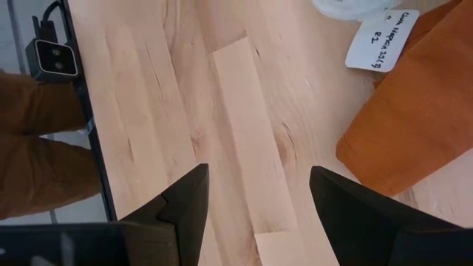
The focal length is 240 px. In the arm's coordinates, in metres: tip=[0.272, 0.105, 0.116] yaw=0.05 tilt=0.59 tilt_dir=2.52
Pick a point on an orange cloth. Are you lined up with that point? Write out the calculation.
Orange cloth: pixel (414, 126)
Where the gripper would land: (307, 155)
Error right in the image: about 0.073 m
Error up in the image: about 0.024 m
Image right, in the arm's axes = (cos(yaw), sin(yaw)) = (cos(0.05), sin(0.05)) = (0.999, 0.050)
Image up, in the arm's axes = (-sin(yaw), cos(yaw)) = (-0.050, 0.999)
Move = error right * image right + error up * image up = 0.073 * (0.999, 0.050) + 0.024 * (-0.050, 0.999) = (0.072, 0.028) m
Target = tip + move = (0.272, 0.105) + (0.072, 0.028) = (0.344, 0.133) m
Distance to move = sqrt(0.072^2 + 0.028^2) = 0.077 m
Lined up (within 0.02 m)? 0.077 >= 0.02, so no
